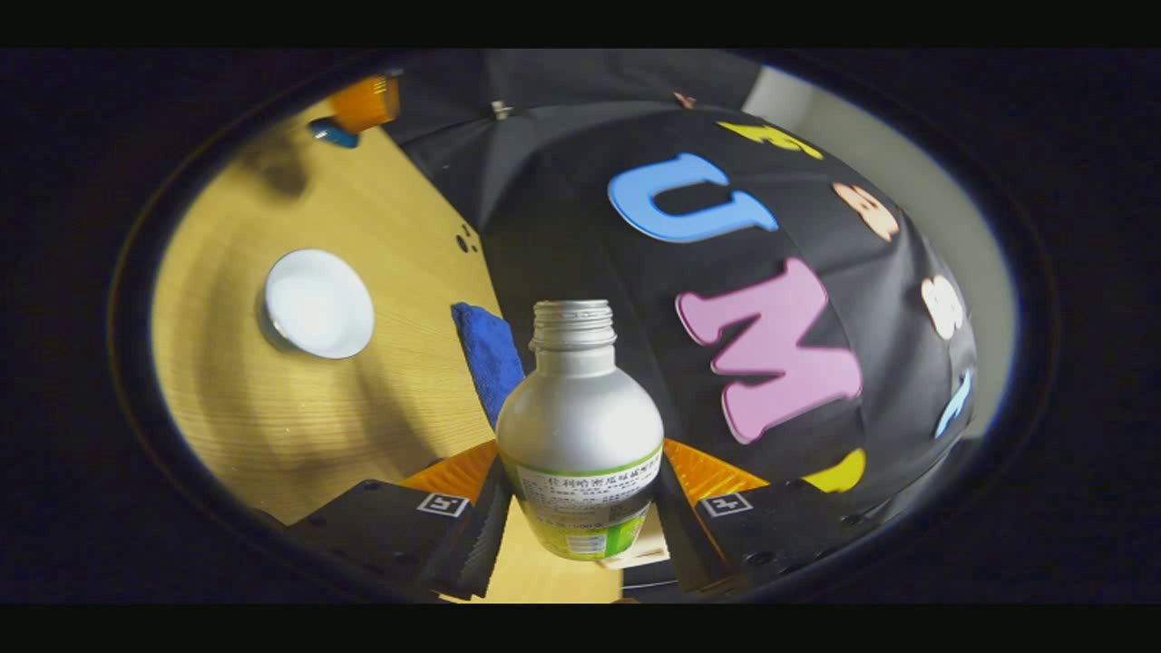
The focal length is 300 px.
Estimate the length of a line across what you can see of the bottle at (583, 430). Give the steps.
True size ~ 6.1 cm
Endpoints: (496, 430), (662, 430)
Size in pixels = 662 - 496 = 166 px
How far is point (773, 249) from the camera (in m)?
0.46
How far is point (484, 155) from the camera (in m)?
0.61
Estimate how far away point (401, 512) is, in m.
0.06
